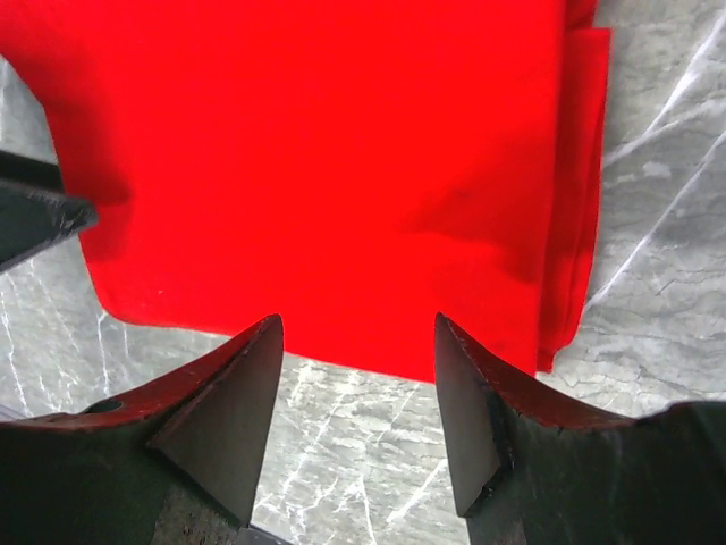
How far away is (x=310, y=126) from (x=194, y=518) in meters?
0.14

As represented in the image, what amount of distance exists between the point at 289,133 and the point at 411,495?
25.3cm

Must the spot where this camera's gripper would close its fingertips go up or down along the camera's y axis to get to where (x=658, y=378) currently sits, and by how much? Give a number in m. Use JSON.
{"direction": "down", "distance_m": 0.029}

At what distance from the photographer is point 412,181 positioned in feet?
0.57

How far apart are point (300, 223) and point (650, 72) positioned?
0.466 feet

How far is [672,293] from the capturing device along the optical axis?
0.574 feet

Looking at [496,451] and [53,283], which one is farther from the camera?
[53,283]

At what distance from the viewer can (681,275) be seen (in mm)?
170

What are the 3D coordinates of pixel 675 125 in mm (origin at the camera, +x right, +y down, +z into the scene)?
(102, -49, 149)

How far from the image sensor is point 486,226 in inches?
6.77

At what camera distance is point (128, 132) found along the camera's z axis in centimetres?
20.5

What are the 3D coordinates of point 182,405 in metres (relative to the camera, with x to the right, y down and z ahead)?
(-0.033, 0.024, 0.077)

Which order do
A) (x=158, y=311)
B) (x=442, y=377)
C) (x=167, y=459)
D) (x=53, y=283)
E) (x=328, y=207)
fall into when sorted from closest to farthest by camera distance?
(x=167, y=459) → (x=442, y=377) → (x=328, y=207) → (x=158, y=311) → (x=53, y=283)

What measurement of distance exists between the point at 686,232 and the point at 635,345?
0.179ft

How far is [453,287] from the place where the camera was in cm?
19.0

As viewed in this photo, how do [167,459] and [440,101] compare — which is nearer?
[167,459]

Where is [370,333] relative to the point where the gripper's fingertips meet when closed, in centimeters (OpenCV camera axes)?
(0.4, 1.2, 6.6)

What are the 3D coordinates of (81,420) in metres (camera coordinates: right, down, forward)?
(-0.043, 0.022, 0.065)

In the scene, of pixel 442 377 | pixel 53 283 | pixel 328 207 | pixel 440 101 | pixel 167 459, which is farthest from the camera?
pixel 53 283

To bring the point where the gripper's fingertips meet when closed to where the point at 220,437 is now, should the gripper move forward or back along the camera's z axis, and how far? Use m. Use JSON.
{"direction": "back", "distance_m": 0.060}

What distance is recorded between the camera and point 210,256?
225 millimetres

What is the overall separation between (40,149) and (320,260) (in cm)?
22.8

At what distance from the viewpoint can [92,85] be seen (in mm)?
199

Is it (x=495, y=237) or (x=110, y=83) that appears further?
(x=110, y=83)

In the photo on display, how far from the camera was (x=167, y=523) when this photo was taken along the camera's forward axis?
2.81 inches

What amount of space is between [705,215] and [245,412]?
0.17 meters

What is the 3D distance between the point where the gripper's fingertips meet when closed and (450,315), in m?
0.06
